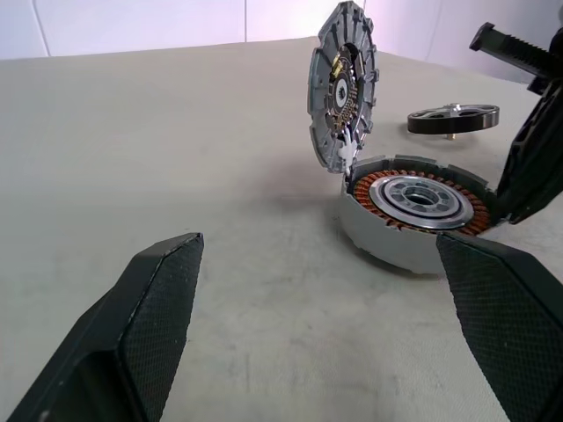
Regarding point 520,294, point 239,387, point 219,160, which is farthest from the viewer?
point 219,160

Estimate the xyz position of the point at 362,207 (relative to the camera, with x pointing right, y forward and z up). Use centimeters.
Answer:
(3.7, 16.4, 0.3)

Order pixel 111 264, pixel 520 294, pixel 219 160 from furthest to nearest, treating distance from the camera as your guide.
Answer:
pixel 219 160 → pixel 111 264 → pixel 520 294

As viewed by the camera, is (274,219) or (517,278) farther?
(274,219)

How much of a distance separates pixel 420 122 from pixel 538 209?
0.582 feet

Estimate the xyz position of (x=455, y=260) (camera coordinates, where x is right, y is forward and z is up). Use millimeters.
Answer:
(45, 91, -12)

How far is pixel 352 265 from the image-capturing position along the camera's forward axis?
0.172 metres

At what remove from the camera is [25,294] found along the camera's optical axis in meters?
0.146

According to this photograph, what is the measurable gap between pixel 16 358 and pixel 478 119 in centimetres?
34.9

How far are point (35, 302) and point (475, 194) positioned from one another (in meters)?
0.218

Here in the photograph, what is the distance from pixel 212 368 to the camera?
0.401ft

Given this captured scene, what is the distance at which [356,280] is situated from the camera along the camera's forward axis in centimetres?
16.3

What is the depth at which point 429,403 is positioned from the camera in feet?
0.376

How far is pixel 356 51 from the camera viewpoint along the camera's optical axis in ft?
0.551

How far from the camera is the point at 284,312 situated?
5.71 inches

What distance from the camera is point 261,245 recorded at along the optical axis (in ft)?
0.591

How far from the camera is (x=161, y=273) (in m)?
0.070

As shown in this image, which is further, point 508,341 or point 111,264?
point 111,264

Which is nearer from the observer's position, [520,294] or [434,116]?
[520,294]

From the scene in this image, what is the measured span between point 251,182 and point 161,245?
14.8cm

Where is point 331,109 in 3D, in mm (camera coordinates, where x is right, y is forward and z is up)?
(23, 164, 50)

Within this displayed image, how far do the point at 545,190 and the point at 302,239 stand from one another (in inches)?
4.56

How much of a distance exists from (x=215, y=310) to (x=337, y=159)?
0.300 feet
